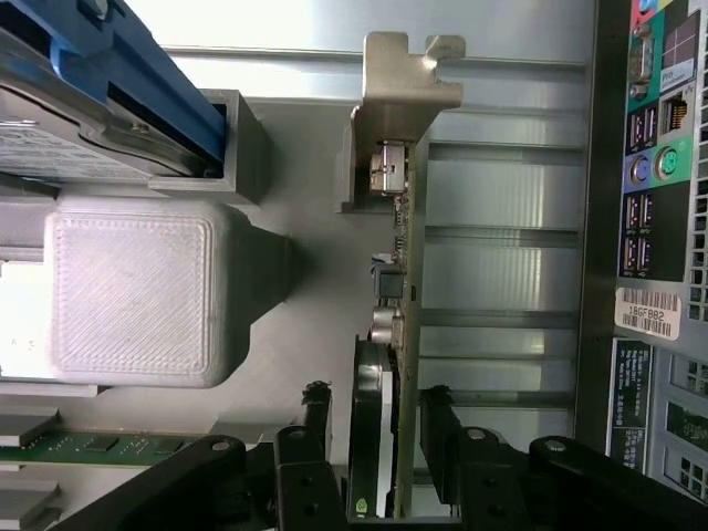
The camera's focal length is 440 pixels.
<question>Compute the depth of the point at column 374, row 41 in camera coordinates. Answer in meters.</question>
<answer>0.081</answer>
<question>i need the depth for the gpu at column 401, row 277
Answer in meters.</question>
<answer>0.132</answer>
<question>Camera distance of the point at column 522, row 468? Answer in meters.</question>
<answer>0.099</answer>
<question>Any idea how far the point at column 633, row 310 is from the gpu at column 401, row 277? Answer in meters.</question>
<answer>0.117</answer>
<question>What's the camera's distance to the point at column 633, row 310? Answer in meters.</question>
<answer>0.183</answer>
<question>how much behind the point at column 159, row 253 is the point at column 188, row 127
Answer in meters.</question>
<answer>0.068</answer>
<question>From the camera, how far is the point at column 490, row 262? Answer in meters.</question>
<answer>0.210</answer>
